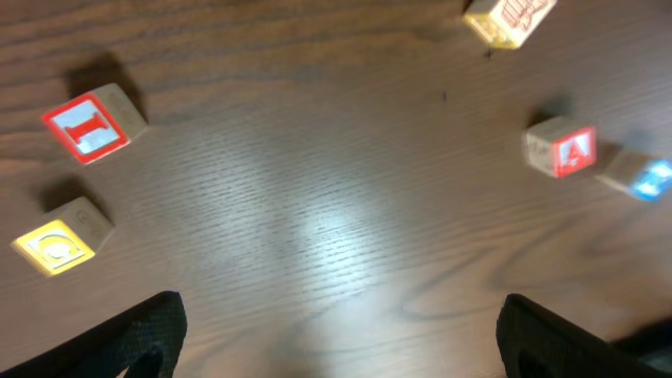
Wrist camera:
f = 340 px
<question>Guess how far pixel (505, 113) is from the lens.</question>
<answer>0.247m, roughly.</answer>
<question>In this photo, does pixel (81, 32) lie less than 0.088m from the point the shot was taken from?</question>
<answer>no</answer>
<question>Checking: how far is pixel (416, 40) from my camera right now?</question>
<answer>It's 0.213m away.</answer>
